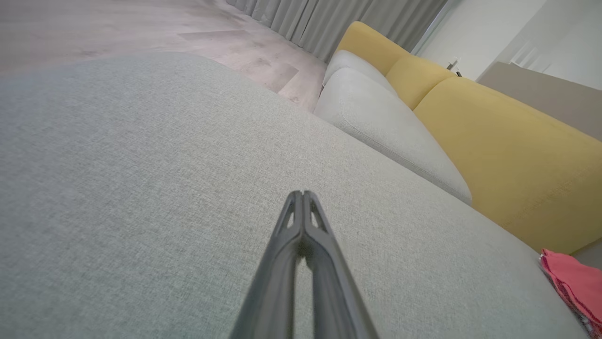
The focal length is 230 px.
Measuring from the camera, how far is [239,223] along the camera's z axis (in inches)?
7.07

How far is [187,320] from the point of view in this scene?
12.6 centimetres

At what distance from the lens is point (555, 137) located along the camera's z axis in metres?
0.666

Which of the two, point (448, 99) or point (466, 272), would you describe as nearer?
point (466, 272)

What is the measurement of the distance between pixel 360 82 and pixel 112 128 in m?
1.124

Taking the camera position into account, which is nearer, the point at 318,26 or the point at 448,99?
the point at 448,99

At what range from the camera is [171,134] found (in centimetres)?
21.3

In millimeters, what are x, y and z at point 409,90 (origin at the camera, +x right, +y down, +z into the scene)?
(855, -707, 1795)

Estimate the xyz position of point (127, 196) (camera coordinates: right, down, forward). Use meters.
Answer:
(-0.120, 0.012, 0.155)

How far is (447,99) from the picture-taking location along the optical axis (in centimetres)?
127.8

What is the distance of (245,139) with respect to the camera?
25.8 cm

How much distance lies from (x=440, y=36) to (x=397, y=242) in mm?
3185

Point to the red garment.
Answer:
(571, 285)

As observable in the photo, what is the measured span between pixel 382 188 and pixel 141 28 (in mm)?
1618

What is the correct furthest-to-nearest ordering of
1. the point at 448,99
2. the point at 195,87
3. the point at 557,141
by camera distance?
the point at 448,99 > the point at 557,141 > the point at 195,87

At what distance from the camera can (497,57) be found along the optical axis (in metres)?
1.521

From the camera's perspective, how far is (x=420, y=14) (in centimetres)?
293.5

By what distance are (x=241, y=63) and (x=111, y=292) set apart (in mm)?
1730
